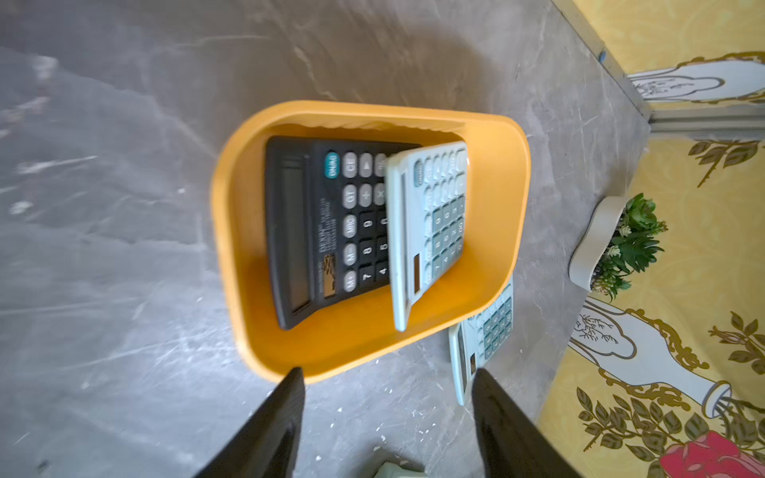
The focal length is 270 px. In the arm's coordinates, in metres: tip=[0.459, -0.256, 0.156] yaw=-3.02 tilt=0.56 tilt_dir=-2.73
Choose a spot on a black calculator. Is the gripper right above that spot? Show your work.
Black calculator: pixel (325, 176)
Going straight down, the gripper lands at: (302, 266)
Error right in the image ≈ 0.023 m
Error up in the image ≈ 0.055 m
Image right, in the arm's axes = (cos(yaw), sin(yaw)) = (cos(-3.02), sin(-3.02)) = (-0.993, -0.121)
Image up, in the arm's axes = (-sin(yaw), cos(yaw)) = (0.121, -0.993)
Move = error right × image right + error up × image up = 0.023 × (-0.993, -0.121) + 0.055 × (0.121, -0.993) = (-0.016, -0.057) m
Target = tip + move = (0.459, -0.256) + (-0.016, -0.057) = (0.443, -0.313) m
Distance to move = √((-0.016)² + (-0.057)²) = 0.059 m
Lined up (within 0.02 m)? 0.059 ≥ 0.02, so no
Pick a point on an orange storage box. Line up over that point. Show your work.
Orange storage box: pixel (349, 332)
Going straight down, the gripper lands at: (302, 266)
Error right in the image ≈ 0.028 m
Error up in the image ≈ -0.057 m
Image right, in the arm's axes = (cos(yaw), sin(yaw)) = (cos(-3.02), sin(-3.02)) = (-0.993, -0.121)
Image up, in the arm's axes = (-sin(yaw), cos(yaw)) = (0.121, -0.993)
Move = error right × image right + error up × image up = 0.028 × (-0.993, -0.121) + (-0.057) × (0.121, -0.993) = (-0.035, 0.053) m
Target = tip + move = (0.459, -0.256) + (-0.035, 0.053) = (0.424, -0.203) m
Distance to move = √((-0.035)² + 0.053²) = 0.064 m
Lined up before moving (within 0.02 m)? 0.064 ≥ 0.02, so no
